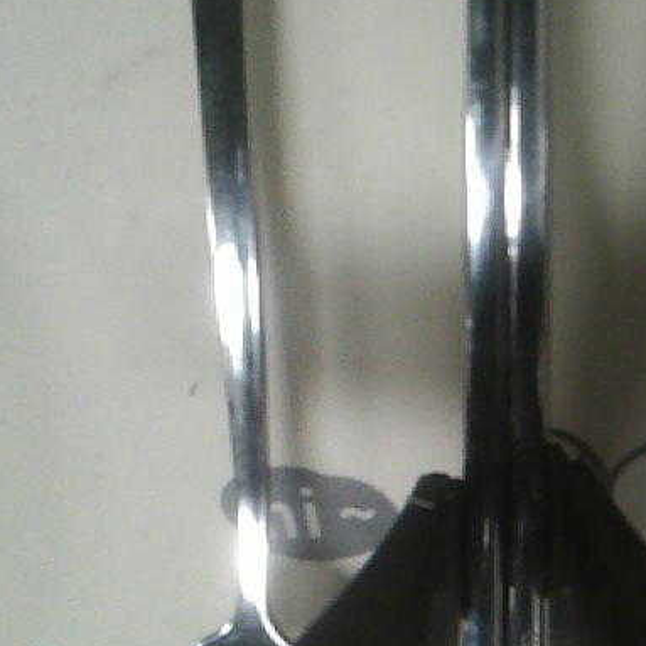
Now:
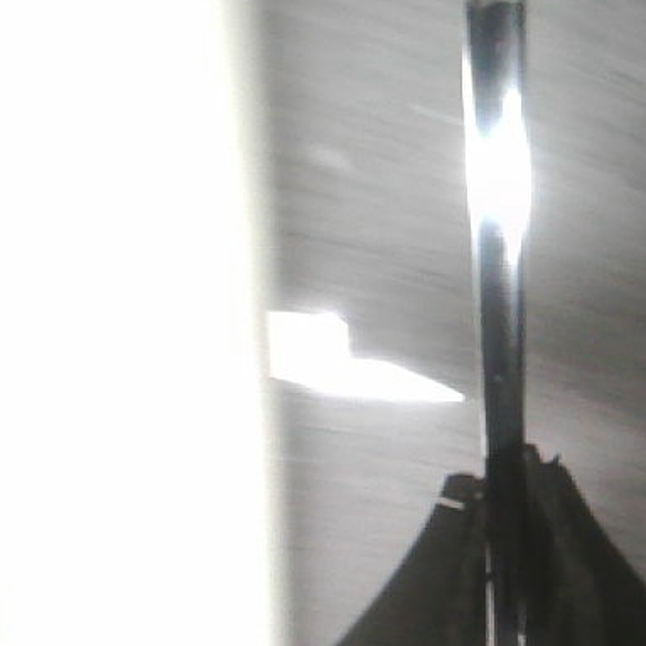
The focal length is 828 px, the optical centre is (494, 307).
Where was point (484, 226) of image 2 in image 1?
moved
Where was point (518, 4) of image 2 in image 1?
moved
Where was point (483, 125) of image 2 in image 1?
moved
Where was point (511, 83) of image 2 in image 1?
moved
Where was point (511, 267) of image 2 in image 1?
moved
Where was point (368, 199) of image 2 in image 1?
out of view
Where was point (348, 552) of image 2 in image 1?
out of view
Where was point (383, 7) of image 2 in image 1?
out of view
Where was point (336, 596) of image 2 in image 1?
out of view
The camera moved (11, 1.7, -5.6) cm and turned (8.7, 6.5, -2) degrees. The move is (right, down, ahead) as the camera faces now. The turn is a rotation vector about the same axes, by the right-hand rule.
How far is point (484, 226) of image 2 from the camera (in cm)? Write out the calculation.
Match in image 1: it moved, so can't triangulate
Depth by eye ≈ 14.3 cm
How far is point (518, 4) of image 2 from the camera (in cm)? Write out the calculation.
Match in image 1: it moved, so can't triangulate
Depth by eye ≈ 12.1 cm
